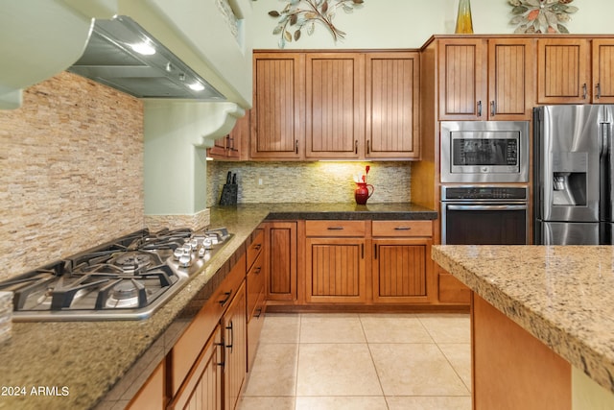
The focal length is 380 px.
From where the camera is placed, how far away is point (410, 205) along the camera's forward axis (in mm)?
3637

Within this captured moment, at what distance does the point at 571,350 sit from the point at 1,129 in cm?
148

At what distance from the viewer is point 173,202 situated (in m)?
2.19

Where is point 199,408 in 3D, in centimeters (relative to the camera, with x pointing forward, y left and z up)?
(112, 32, -60)

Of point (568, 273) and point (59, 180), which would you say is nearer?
point (568, 273)

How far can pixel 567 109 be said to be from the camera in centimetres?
298

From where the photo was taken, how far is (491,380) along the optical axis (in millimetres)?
1143

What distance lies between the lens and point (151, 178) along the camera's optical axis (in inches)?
85.9

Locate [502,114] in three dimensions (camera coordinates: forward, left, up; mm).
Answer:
(3133, -1615, 746)

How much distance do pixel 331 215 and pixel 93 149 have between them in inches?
76.9

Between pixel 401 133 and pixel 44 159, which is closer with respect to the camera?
pixel 44 159

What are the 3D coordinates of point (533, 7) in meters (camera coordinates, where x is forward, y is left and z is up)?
(3.67, -2.20, 1.91)

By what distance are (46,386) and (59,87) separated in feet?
3.92

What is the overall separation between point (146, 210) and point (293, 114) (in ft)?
5.74

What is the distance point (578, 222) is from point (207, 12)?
310cm

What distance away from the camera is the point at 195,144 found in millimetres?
2189

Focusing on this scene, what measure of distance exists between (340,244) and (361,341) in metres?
0.81

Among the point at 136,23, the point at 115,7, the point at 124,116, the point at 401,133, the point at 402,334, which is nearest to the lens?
the point at 115,7

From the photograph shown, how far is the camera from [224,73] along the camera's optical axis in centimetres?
158

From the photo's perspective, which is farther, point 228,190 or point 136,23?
point 228,190

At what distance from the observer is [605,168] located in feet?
9.72

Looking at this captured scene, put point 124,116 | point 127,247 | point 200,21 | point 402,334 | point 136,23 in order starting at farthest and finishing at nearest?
point 402,334
point 124,116
point 127,247
point 200,21
point 136,23

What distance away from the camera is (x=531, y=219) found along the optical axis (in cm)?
311
